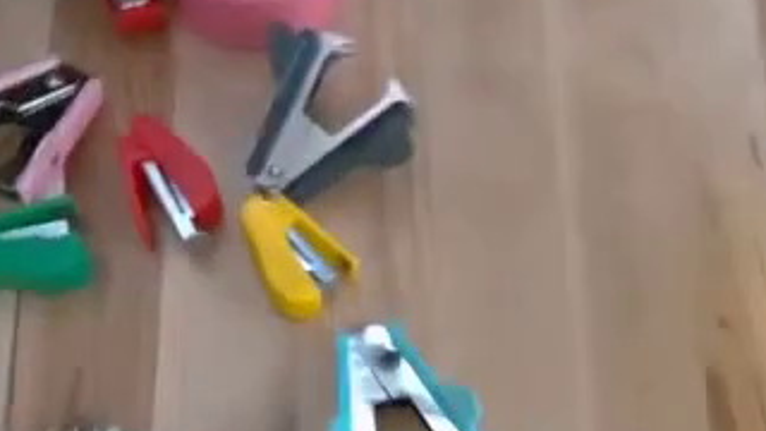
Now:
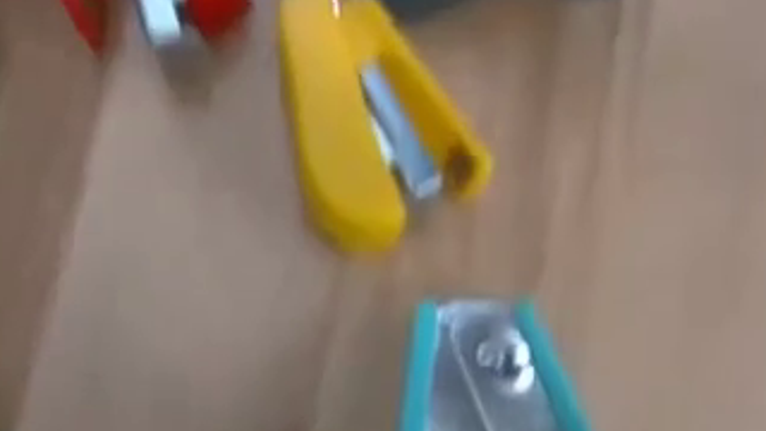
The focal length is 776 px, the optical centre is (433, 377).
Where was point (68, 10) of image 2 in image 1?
[137, 235]
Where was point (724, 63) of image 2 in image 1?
[472, 182]
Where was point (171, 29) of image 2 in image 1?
[191, 233]
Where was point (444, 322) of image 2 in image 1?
[351, 340]
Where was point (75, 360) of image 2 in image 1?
[175, 400]
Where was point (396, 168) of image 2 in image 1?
[312, 273]
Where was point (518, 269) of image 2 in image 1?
[386, 308]
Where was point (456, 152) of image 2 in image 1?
[340, 259]
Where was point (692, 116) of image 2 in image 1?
[461, 212]
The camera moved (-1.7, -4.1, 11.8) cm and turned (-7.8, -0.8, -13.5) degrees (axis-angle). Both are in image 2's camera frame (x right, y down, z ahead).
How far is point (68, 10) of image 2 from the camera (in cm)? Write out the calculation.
Same point in image 1: (137, 235)
Lens distortion: small
With the camera's turn undone = (137, 235) rotated by (7.8, 0.8, 13.5) degrees = (193, 57)
Shift in x = 193 − 68 = 125 px
Pixels from centre = 193 − 433 = -240 px
Depth = (focal length × move right − pixels from centre × move ahead) ÷ shift = (776 × (-1.7) − (-240) × 11.8) ÷ 125 = (-1319.2 − (-2832)) ÷ 125 = 1512.8 ÷ 125 = 12.1 cm
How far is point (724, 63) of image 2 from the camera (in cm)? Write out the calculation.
Same point in image 1: (472, 182)
Lens distortion: small
With the camera's turn undone = (472, 182) rotated by (7.8, 0.8, 13.5) degrees = (544, 82)
Shift in x = 544 − 724 = -180 px
Pixels from centre = 544 − 433 = 111 px
Depth = (focal length × move right − pixels from centre × move ahead) ÷ shift = (776 × (-1.7) − 111 × 11.8) ÷ (-180) = (-1319.2 − 1309.8) ÷ (-180) = -2629 ÷ (-180) = 14.6 cm
